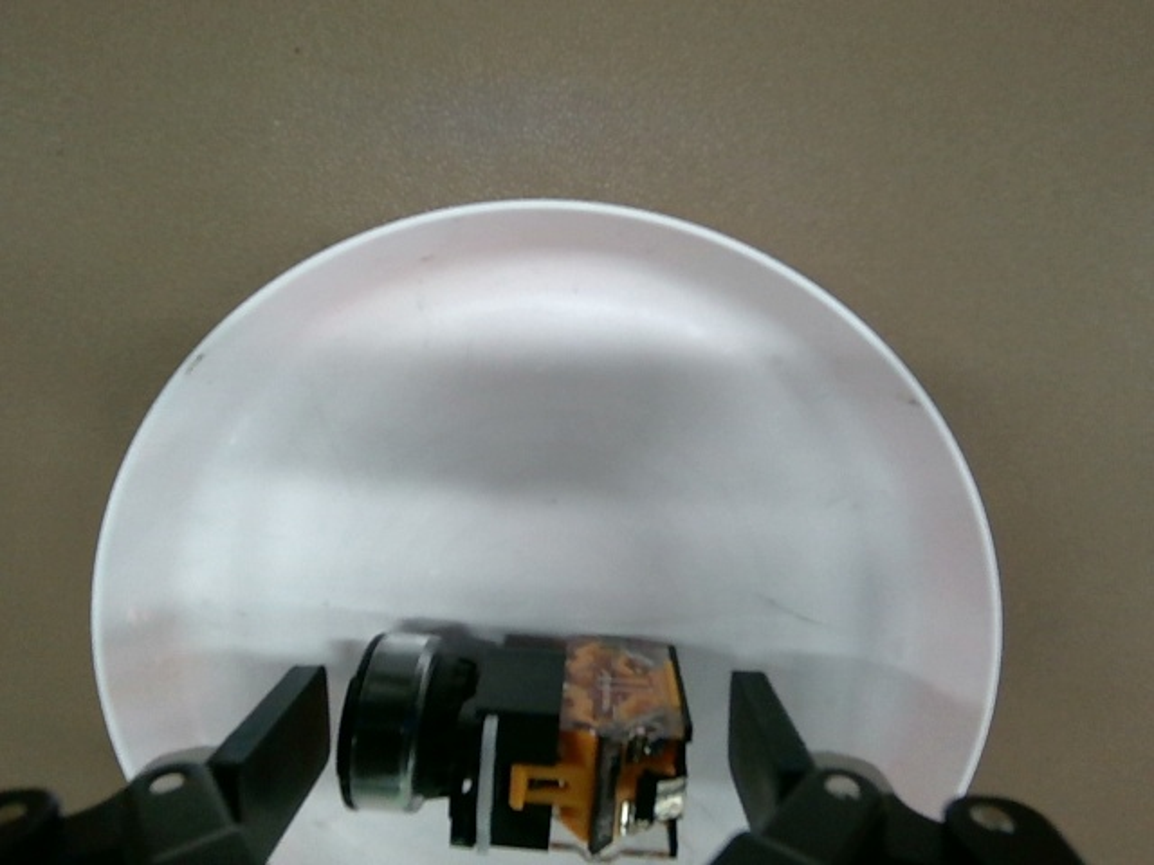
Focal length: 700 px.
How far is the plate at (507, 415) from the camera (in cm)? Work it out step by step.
True size ≈ 17.3 cm
Edges: (128, 452), (997, 588)
Size in pixels = sqrt((997 - 128)^2 + (588 - 452)^2) = 880 px
Depth = focal length * true size / size in pixels = 700 * 17.3 / 880 = 13.8 cm
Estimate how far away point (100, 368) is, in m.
0.150
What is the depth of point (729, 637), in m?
0.156
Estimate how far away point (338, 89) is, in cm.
14.1
